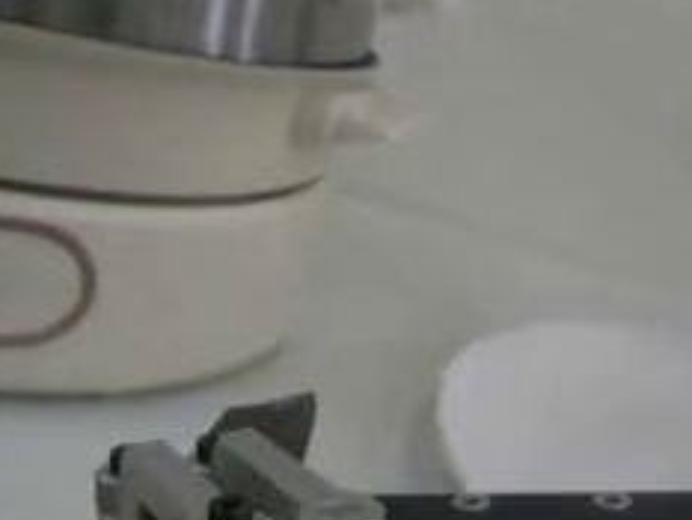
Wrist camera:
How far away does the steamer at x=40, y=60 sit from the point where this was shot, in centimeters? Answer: 35.8
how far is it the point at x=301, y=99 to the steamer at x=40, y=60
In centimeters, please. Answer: 10.5
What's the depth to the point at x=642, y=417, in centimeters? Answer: 50.4
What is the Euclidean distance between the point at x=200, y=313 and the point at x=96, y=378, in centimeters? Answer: 4.8
